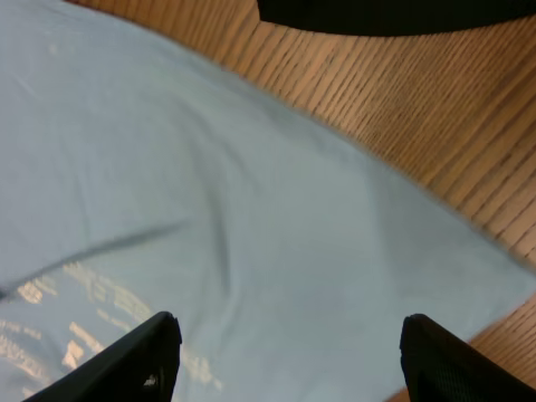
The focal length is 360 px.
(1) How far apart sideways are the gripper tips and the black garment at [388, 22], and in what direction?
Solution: right by 5.7 cm
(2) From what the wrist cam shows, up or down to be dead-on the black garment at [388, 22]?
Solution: up
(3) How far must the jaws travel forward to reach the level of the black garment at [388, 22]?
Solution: 16.3 cm
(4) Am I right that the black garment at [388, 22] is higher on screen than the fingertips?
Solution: yes
